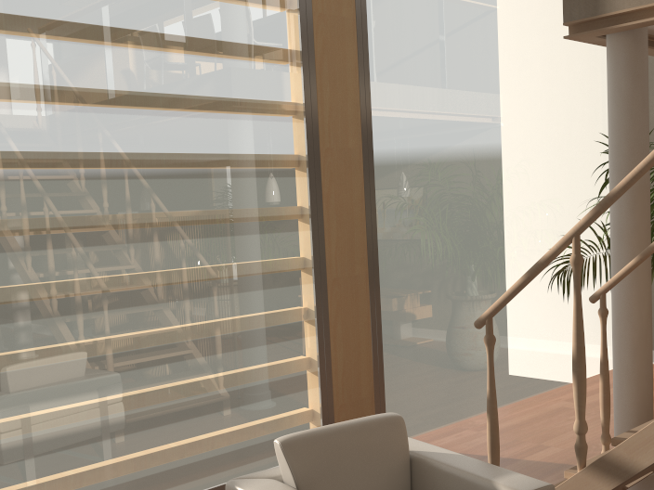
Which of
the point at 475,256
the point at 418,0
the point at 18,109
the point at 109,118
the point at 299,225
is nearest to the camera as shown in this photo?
the point at 18,109

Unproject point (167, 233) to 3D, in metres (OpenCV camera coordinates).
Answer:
(-0.82, -0.06, 4.32)

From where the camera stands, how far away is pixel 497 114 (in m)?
6.24

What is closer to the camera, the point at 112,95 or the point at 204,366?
the point at 112,95

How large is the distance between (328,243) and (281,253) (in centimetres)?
37

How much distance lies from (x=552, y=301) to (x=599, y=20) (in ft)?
10.2

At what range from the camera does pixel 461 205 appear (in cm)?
595

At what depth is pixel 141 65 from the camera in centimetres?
424

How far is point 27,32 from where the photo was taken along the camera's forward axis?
3854 mm

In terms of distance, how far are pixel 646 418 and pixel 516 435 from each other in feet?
4.59

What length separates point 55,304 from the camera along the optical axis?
12.9 ft

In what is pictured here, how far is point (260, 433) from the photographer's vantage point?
4716 mm

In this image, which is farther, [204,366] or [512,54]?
[512,54]

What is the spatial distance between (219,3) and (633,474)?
318cm

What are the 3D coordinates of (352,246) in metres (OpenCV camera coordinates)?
(0.16, 0.01, 5.20)

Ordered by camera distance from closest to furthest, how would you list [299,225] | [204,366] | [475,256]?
[204,366] → [299,225] → [475,256]

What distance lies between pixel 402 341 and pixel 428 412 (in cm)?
59

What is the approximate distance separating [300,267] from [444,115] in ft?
5.57

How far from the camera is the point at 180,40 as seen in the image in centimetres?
439

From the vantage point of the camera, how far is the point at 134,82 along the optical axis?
4.21 meters

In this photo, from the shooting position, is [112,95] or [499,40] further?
[499,40]

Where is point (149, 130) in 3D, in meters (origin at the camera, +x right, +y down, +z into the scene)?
(-0.90, -0.58, 4.26)

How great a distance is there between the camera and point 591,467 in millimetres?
3040
